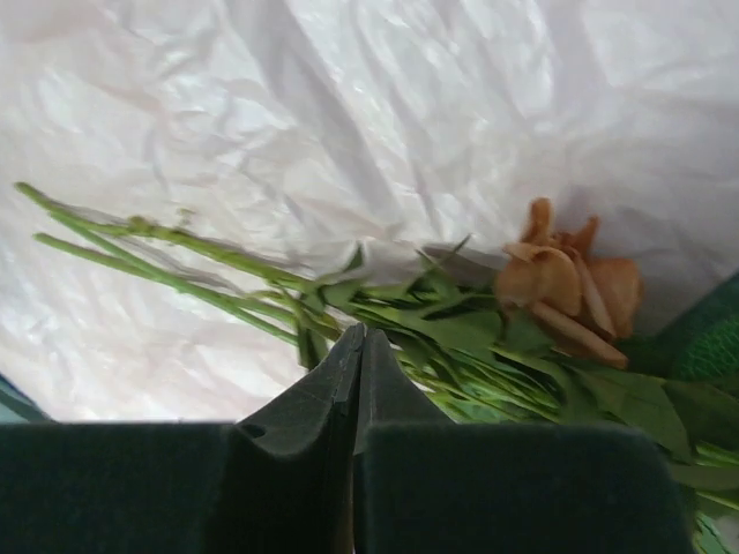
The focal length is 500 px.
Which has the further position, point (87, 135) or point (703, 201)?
point (87, 135)

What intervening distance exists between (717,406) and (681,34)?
3.92 inches

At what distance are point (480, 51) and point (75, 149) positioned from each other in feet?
0.71

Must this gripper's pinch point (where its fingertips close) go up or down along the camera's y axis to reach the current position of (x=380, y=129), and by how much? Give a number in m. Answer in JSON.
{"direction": "up", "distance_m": 0.071}

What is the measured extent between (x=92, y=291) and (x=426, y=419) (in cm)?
32.5

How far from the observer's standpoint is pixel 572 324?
5.83 inches

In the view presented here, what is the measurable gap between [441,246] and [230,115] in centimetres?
10.2

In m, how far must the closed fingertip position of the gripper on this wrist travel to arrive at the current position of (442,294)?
0.04

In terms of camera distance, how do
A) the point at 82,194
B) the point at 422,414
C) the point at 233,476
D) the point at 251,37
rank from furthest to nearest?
1. the point at 82,194
2. the point at 251,37
3. the point at 422,414
4. the point at 233,476

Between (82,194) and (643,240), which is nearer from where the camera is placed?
(643,240)

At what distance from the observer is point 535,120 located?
155 mm

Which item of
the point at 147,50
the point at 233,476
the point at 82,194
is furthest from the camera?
the point at 82,194

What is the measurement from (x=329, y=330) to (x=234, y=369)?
0.12 m

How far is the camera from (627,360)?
147 millimetres

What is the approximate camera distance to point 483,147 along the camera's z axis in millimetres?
167

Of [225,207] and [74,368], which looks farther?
[74,368]

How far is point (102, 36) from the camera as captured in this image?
216 mm

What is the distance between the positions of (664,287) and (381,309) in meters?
0.10

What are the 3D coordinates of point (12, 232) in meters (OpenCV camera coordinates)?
(-0.244, -0.030, 0.345)

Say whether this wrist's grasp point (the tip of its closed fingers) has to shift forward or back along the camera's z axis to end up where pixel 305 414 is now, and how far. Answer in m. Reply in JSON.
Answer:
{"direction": "back", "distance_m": 0.068}

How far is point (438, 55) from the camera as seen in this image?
0.16 meters

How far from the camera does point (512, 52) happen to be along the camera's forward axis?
148mm

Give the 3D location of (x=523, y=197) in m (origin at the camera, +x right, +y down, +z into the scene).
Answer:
(0.053, -0.027, 0.170)

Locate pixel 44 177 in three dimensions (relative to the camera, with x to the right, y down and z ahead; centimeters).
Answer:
(-18.6, -5.7, 29.0)

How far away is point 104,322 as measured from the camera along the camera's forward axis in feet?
1.16

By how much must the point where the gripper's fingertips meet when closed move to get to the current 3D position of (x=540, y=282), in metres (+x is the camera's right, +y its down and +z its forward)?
(0.054, -0.016, 0.001)

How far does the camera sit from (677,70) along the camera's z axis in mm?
132
